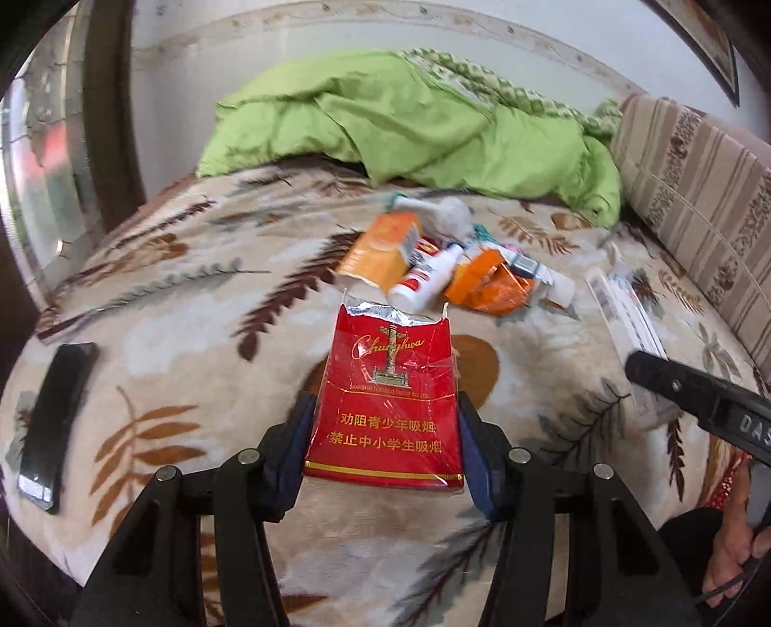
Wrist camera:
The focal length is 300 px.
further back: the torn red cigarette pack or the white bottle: The white bottle
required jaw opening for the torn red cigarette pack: 5 centimetres
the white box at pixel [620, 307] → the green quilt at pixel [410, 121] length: 54 centimetres
